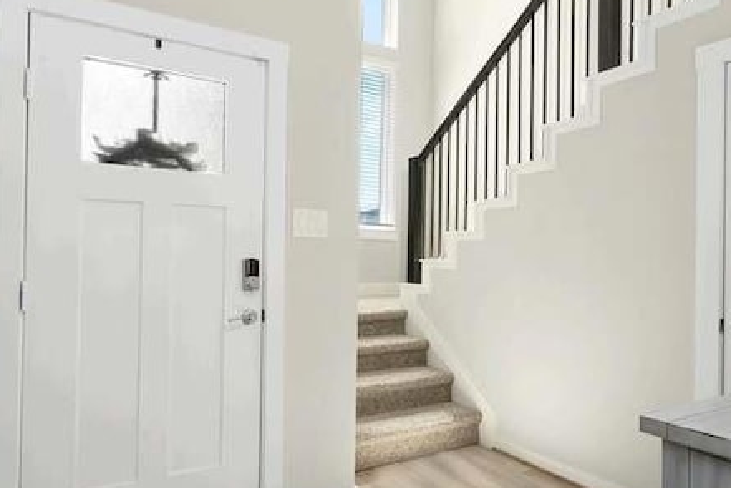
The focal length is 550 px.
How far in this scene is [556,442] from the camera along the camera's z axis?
124 inches

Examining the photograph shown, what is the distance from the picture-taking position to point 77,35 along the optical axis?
6.44 ft

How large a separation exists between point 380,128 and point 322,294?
3108mm

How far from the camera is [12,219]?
1831mm

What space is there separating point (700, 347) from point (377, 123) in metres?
3.53

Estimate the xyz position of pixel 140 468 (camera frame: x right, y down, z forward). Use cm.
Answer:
(-90, 89, 209)

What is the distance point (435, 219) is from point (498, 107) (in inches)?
42.6

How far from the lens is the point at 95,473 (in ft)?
6.54

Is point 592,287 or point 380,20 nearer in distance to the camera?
point 592,287

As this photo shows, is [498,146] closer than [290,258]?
No

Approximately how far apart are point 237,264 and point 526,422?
2041 mm

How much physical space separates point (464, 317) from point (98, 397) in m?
2.45

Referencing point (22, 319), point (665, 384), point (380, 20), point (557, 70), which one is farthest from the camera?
point (380, 20)

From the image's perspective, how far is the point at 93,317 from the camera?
199 cm

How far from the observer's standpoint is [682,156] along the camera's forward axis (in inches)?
103

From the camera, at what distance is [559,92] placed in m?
3.82

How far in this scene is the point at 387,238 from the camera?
17.2 feet

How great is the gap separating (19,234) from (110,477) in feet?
3.23

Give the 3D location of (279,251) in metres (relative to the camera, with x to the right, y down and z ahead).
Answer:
(-0.40, 0.03, 2.46)

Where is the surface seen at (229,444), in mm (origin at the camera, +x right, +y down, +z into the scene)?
(-594, 868, 2319)

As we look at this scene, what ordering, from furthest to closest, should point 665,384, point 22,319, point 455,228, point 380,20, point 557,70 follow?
1. point 380,20
2. point 455,228
3. point 557,70
4. point 665,384
5. point 22,319

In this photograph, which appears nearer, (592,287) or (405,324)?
(592,287)

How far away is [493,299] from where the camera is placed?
3.59 m
